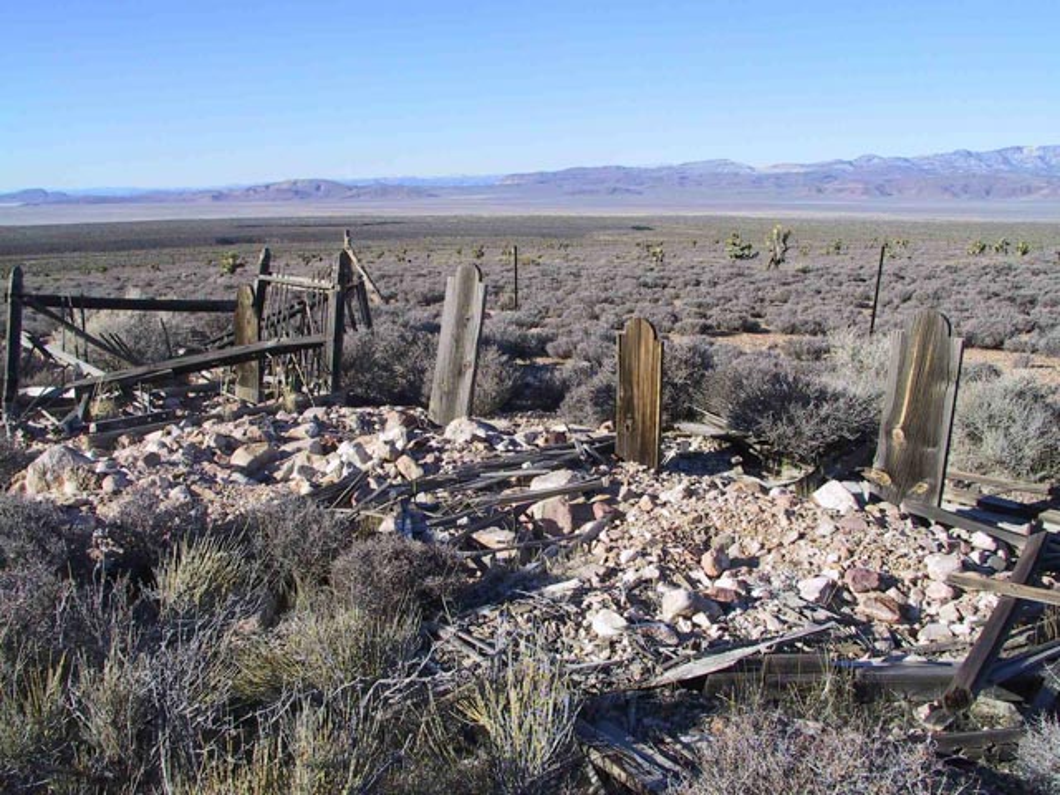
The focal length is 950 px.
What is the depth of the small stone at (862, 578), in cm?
505.9
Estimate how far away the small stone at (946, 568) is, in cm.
521.5
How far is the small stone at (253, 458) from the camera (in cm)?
712.5
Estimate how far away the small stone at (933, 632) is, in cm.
467.2
